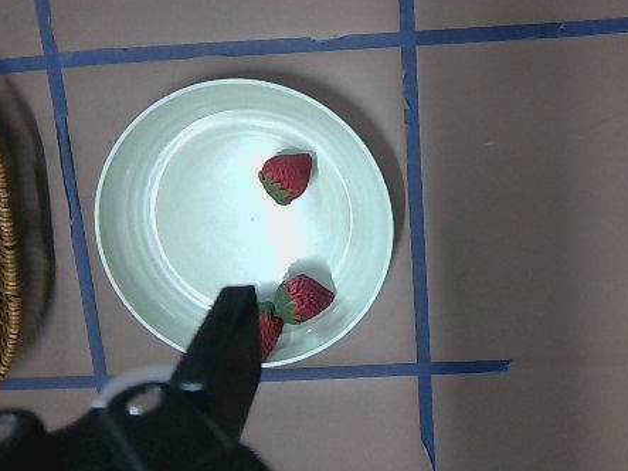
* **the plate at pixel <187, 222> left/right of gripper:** left
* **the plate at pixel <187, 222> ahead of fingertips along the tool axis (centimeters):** 28.5
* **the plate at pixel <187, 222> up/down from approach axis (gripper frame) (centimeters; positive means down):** 7.9
